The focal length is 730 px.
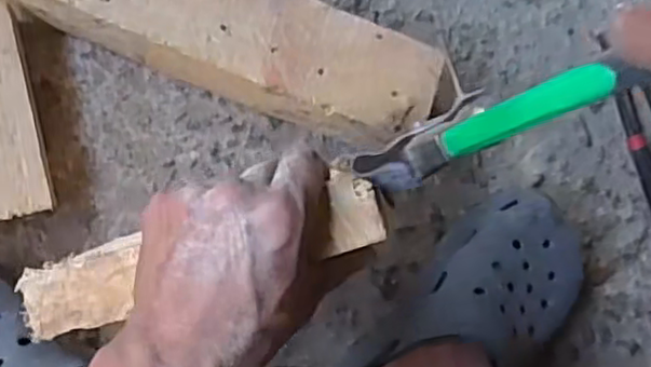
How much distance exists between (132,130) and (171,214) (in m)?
0.280

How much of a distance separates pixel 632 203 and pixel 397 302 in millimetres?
244

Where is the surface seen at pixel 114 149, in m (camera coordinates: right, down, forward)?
(-0.178, -0.029, 0.599)

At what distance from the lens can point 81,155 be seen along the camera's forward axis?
59.0cm

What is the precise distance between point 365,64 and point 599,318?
0.341m

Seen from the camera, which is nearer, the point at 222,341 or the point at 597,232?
the point at 222,341

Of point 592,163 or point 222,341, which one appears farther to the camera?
point 592,163

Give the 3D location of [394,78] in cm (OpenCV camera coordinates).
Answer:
(5.1, -8.2, 58.2)

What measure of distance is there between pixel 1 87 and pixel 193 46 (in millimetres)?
153

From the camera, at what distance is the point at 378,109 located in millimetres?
575

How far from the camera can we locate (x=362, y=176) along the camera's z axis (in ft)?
1.238

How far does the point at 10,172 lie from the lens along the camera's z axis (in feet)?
1.742

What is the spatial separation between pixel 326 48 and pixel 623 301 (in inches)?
14.82

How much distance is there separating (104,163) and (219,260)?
0.301m

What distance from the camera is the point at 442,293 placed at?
61.5cm

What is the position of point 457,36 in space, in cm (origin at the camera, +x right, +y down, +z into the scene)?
(11.8, -13.6, 69.7)

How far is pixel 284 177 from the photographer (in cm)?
35.9

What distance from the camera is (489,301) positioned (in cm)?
59.2

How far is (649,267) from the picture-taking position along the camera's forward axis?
739 millimetres

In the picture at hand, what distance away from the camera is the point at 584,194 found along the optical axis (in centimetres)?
72.4
